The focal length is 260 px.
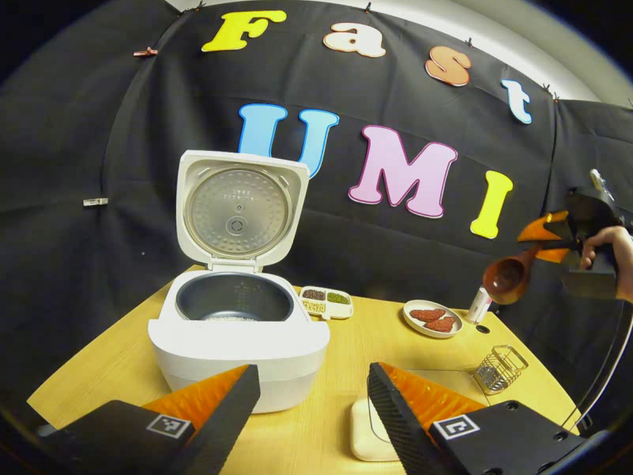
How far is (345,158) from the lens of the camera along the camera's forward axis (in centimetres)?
79.0

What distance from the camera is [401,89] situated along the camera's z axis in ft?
2.38

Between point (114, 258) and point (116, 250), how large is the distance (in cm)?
4.1

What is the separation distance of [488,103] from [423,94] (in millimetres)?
324

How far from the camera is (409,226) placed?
84.1 cm

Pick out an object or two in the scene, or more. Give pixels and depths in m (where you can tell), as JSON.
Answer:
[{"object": "pale wooden table", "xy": [310, 454]}, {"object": "open white rice cooker", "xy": [239, 335], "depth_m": 0.261}]

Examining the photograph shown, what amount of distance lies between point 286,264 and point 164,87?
0.90 m

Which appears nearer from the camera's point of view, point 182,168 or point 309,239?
point 182,168

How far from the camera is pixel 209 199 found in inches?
17.26

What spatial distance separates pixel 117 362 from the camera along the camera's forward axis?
31.4 cm

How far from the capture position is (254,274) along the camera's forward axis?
19.76 inches

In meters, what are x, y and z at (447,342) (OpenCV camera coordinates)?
(0.385, 0.338, 0.603)

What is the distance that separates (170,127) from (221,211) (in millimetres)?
574

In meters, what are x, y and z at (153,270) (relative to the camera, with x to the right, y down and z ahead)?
(-0.629, 0.134, 0.824)

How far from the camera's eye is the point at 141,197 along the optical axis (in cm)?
74.6

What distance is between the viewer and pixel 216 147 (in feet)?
2.52

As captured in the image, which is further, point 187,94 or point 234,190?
point 187,94
